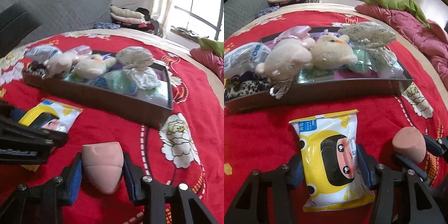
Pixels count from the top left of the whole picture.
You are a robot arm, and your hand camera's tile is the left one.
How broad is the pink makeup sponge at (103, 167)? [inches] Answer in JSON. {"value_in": 1.3}
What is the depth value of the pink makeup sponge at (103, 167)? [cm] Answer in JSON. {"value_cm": 9.5}
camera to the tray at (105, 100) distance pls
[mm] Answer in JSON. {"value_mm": 178}
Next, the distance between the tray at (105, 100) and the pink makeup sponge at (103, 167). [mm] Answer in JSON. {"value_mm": 108}
